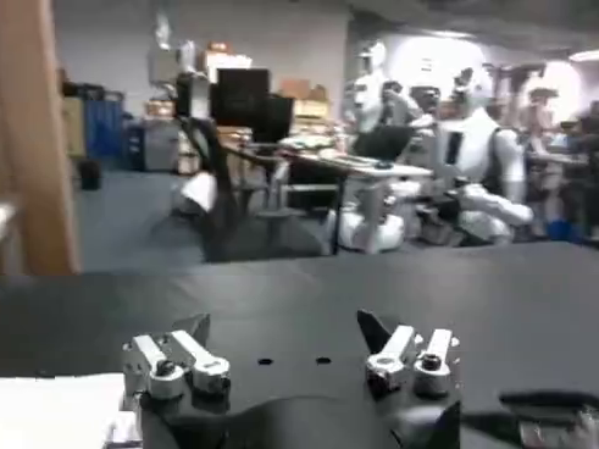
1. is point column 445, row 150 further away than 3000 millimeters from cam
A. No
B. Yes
A
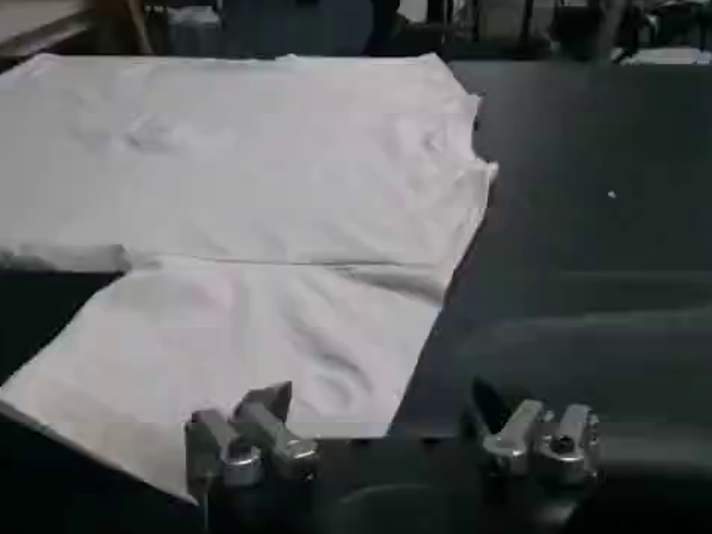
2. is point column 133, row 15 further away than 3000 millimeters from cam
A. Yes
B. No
B
